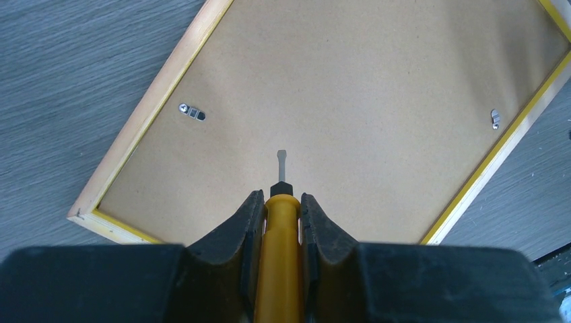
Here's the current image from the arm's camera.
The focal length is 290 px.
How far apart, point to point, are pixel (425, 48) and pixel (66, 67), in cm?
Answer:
31.8 centimeters or so.
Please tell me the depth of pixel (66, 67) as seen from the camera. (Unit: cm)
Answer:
The depth is 23.1 centimeters.
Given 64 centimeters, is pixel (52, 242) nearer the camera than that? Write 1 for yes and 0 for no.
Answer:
1
